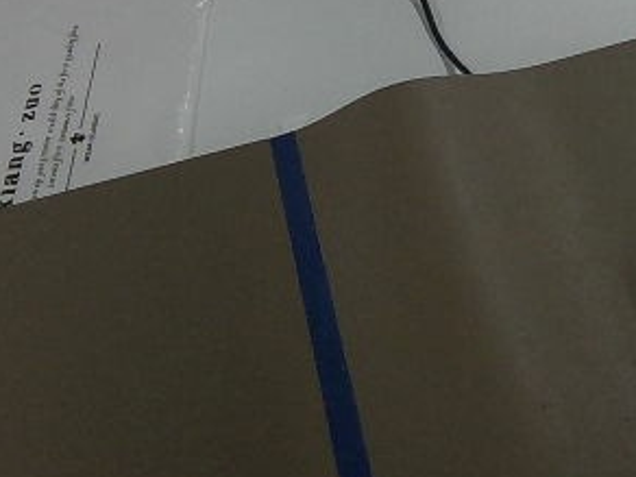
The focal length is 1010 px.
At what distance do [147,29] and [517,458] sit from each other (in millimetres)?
365

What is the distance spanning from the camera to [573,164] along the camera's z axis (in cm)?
36.1

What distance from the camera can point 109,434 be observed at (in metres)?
0.35

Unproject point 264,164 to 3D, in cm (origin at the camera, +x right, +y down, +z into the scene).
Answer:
(-2.0, -2.8, 38.9)

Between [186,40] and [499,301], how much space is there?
30.1cm

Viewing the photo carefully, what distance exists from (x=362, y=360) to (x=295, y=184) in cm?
7.7

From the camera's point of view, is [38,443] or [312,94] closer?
[38,443]

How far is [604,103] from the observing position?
0.37 meters

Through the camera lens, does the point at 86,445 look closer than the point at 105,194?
Yes

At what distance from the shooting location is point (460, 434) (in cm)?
32.0

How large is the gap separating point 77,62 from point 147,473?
309 millimetres

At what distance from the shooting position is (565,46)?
52.4 cm

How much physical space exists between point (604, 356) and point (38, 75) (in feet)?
1.24

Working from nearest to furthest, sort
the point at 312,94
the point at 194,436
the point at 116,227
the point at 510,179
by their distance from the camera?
the point at 194,436 < the point at 510,179 < the point at 116,227 < the point at 312,94

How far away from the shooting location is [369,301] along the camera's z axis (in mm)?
350

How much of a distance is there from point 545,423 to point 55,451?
0.16m

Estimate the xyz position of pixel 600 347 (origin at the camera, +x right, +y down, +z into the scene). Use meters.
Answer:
(0.091, 0.036, 0.324)

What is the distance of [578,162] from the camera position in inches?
14.22

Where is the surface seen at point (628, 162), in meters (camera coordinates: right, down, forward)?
(0.112, -0.027, 0.357)

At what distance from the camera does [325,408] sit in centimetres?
33.4

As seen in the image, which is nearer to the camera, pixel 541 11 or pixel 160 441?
pixel 160 441

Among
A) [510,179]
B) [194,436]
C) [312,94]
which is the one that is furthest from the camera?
[312,94]

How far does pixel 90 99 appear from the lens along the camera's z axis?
563mm
